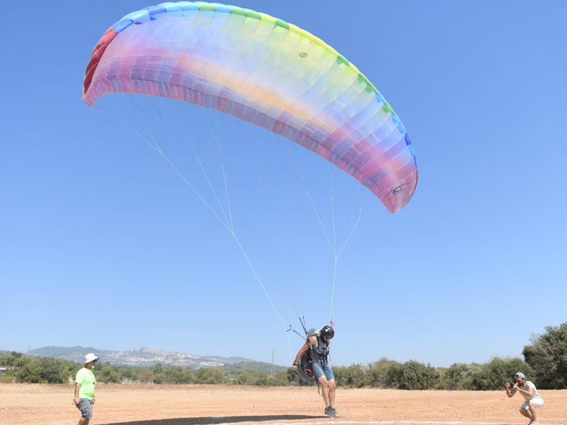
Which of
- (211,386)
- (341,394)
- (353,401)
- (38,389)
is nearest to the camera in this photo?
(353,401)

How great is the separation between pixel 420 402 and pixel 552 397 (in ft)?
14.9

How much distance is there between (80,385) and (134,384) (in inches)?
995

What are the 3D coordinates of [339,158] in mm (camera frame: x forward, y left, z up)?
(11726, -1383, 1335)

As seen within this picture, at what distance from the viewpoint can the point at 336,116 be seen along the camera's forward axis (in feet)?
35.7

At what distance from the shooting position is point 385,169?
11694mm

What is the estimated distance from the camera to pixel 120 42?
31.1ft

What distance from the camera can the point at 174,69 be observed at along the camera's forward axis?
33.2ft

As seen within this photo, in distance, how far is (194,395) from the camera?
76.2 ft

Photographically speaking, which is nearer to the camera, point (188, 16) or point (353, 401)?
point (188, 16)

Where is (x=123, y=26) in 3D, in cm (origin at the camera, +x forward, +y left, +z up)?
(927, 305, 357)

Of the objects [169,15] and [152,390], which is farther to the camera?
[152,390]

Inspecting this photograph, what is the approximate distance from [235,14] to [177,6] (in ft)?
3.68

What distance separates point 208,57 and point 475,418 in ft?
30.7

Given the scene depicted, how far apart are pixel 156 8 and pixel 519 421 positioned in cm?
1074

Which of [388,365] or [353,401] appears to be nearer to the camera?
[353,401]

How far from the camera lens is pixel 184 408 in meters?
14.9

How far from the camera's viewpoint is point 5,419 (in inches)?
444

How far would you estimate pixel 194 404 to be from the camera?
54.1 ft

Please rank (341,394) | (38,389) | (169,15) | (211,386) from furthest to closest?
(211,386) → (38,389) → (341,394) → (169,15)

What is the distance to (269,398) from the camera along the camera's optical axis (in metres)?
19.4

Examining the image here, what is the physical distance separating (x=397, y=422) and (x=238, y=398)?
1298cm

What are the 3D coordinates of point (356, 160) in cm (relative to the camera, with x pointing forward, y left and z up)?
(1167, -180, 127)
